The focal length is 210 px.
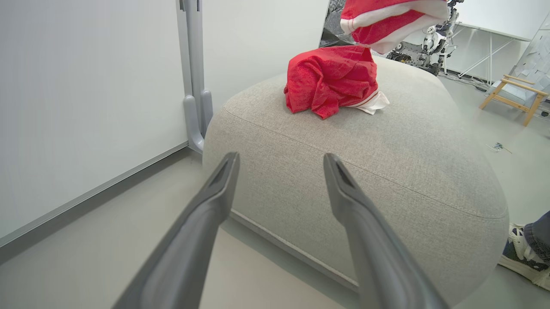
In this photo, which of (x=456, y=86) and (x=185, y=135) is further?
(x=456, y=86)

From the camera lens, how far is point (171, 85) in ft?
1.929

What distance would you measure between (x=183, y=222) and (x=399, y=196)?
12.35 inches

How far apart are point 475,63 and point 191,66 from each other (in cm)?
378.3

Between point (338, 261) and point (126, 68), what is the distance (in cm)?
60.3

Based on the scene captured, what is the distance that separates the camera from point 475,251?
0.273m

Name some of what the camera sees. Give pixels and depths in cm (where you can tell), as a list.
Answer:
- clothing (330, 79): 36.3 cm
- wooden chair (515, 95)
- grey post (196, 85): 66.4 cm

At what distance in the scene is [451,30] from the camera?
7.080ft

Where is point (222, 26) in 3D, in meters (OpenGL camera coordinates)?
(-0.165, 0.380, -0.655)

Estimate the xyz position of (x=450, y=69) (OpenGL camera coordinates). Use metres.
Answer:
(2.532, 1.117, -2.937)

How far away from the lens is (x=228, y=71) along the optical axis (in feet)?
2.498

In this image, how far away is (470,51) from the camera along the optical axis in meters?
2.730

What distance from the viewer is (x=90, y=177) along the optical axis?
48.7cm

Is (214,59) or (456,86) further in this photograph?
(456,86)

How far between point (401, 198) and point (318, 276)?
317 millimetres

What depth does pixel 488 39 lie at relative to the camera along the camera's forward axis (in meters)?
2.577

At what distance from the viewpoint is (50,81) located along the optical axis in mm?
359

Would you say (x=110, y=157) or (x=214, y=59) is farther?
(x=214, y=59)
